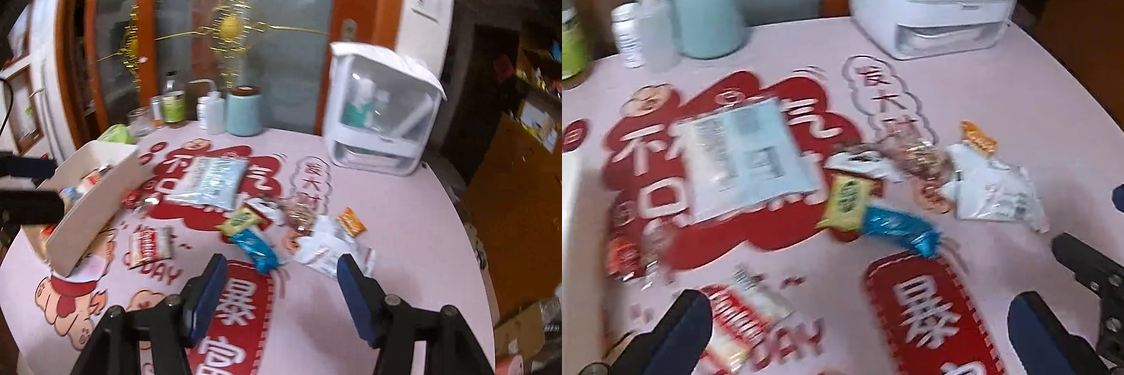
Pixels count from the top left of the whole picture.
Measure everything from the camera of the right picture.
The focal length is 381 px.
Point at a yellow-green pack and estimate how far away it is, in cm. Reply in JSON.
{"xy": [849, 202], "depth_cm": 38.4}
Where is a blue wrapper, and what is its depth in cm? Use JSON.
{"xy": [898, 229], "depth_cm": 36.7}
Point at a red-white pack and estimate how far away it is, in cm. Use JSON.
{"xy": [741, 322], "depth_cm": 29.8}
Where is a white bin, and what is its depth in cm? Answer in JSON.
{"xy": [574, 242], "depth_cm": 25.7}
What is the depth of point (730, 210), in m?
0.37
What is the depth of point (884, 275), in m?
0.36
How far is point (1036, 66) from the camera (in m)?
0.63
